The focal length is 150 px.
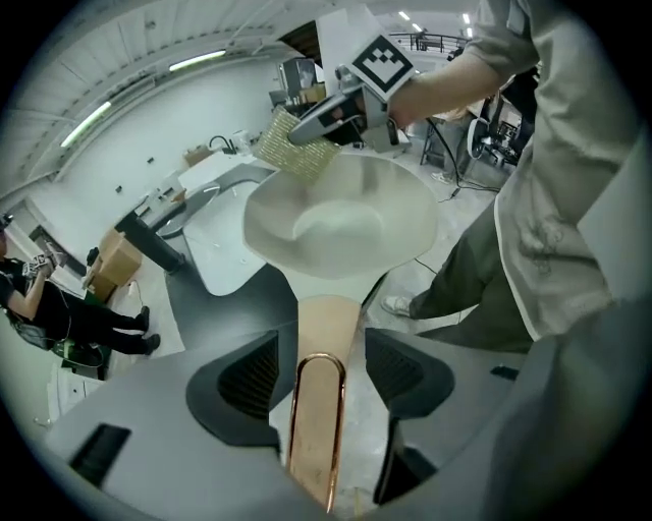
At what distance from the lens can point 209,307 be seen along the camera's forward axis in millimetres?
242

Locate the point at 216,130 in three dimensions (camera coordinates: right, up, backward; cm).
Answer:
(-308.4, 358.4, -306.2)

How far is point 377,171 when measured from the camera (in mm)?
290

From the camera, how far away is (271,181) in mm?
282

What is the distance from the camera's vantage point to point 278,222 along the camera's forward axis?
0.292 meters

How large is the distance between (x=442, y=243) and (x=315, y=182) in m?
1.433

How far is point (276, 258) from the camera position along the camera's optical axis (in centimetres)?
18.4

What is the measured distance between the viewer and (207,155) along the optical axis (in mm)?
3017

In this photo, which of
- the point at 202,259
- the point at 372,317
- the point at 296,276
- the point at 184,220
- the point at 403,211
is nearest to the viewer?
the point at 296,276

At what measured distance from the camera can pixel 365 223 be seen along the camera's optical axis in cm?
30.0

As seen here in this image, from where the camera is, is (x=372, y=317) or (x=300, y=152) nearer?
(x=300, y=152)

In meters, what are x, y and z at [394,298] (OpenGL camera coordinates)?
(0.462, -0.281, -0.951)

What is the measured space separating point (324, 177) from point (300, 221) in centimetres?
11.7

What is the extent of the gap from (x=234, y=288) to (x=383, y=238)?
0.296 meters

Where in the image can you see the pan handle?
(328, 326)

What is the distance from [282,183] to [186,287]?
31.3 cm

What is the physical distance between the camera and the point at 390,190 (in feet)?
0.915

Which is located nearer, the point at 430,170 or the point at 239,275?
the point at 239,275
